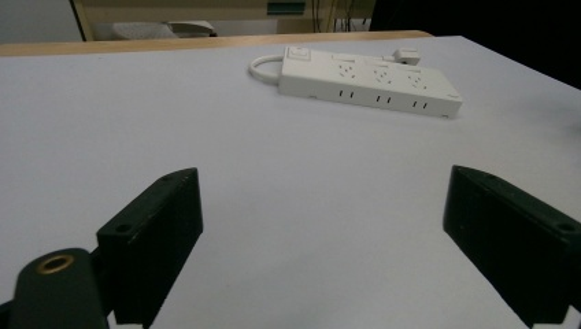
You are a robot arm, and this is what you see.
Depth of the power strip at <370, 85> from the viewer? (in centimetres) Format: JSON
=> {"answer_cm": 33.4}
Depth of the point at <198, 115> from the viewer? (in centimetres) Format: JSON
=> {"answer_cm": 29.0}
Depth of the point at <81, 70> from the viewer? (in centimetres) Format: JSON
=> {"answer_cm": 32.7}
